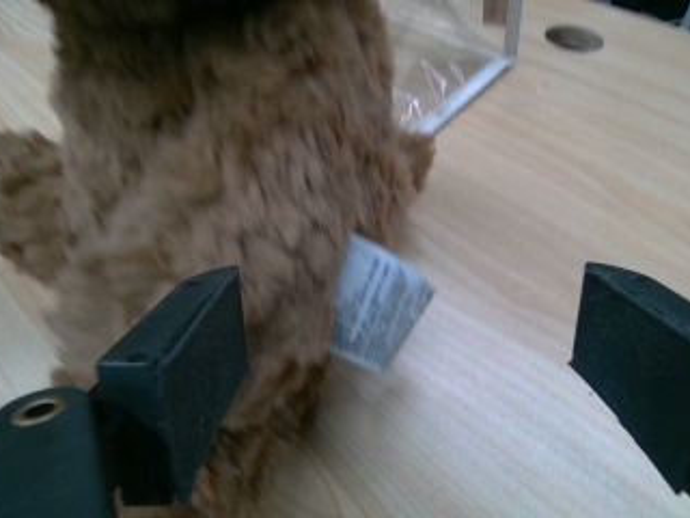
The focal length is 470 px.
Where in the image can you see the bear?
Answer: (229,162)
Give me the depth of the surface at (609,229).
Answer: 24.8 centimetres
